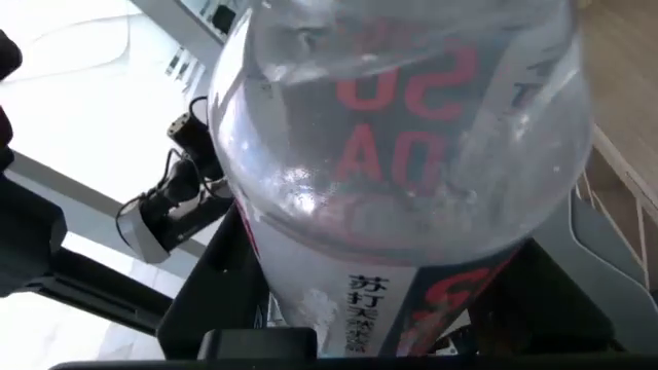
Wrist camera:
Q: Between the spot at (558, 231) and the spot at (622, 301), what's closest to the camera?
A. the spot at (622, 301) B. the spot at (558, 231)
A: A
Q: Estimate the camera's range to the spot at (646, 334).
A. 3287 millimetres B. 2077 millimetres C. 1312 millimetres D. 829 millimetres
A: D
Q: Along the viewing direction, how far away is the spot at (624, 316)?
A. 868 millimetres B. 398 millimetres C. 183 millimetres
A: A
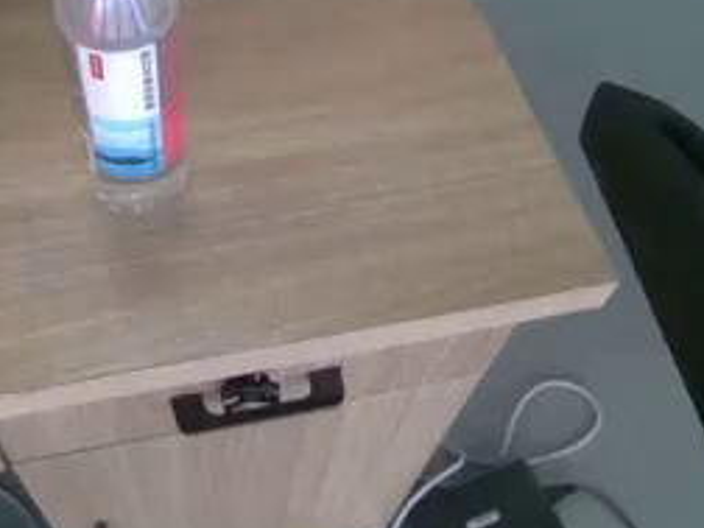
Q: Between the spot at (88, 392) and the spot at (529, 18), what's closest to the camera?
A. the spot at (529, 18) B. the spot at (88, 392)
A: B
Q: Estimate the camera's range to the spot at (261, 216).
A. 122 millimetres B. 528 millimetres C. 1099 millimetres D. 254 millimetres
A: B
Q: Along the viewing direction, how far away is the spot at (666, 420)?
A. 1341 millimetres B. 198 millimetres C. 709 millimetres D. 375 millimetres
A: A
